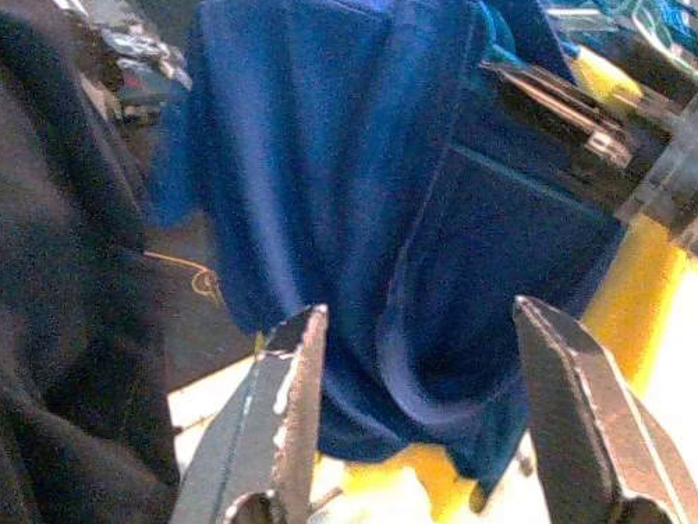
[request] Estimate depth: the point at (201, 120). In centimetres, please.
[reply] about 47.5 cm
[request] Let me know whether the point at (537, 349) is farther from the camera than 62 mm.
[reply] yes
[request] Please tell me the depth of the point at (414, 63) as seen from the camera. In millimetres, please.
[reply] about 391 mm
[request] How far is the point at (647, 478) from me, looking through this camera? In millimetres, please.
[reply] about 68 mm
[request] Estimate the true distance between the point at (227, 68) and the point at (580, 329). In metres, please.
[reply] about 0.402 m
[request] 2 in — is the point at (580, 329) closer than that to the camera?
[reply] no
